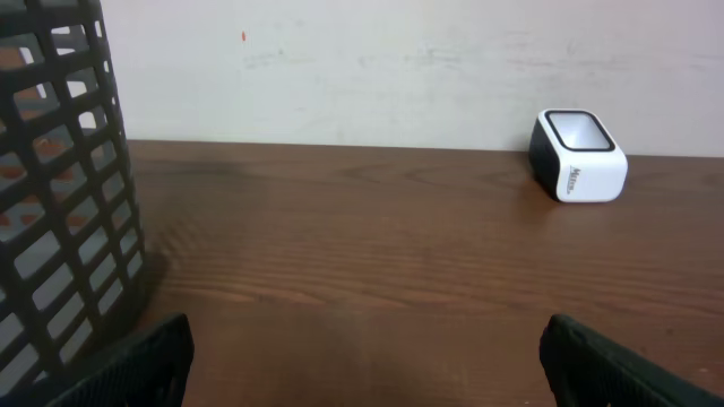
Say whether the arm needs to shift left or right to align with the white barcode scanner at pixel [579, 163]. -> Right
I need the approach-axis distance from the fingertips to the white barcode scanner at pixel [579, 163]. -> Approx. 353 millimeters
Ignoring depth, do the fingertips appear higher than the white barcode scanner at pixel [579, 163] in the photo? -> No
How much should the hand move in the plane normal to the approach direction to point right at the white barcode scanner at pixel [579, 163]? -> Right 265 millimeters and down 81 millimeters
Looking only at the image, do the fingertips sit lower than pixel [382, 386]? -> No
